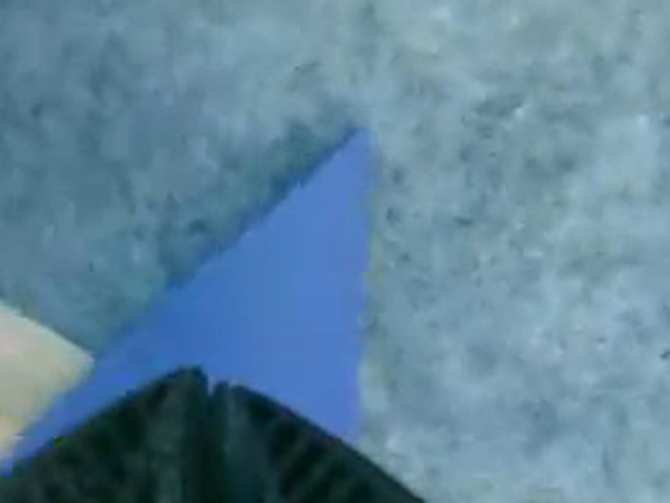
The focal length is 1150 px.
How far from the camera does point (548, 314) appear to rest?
0.154 m

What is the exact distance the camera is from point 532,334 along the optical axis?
15.4 centimetres

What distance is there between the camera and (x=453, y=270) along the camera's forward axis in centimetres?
15.4

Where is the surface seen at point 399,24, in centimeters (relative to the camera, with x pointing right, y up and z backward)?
(0.8, 3.0, -15.0)

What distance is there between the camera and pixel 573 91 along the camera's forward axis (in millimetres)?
150

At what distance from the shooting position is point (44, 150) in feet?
0.508

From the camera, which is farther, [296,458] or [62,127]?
[62,127]

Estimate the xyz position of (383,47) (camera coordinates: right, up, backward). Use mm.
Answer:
(6, 27, -150)

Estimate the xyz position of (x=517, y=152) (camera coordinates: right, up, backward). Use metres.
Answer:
(0.024, 0.013, -0.151)

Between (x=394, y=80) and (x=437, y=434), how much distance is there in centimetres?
4.8

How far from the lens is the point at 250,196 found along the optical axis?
154mm

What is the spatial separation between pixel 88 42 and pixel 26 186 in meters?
0.021

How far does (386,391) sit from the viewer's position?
15.6cm

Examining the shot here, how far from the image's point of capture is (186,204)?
15.5 cm

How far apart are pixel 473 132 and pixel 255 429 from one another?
5.5 centimetres

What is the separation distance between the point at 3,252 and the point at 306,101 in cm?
4.7

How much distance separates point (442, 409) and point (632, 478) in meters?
0.026

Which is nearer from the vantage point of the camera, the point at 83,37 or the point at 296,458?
the point at 296,458

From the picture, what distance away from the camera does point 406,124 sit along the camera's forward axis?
0.152 m
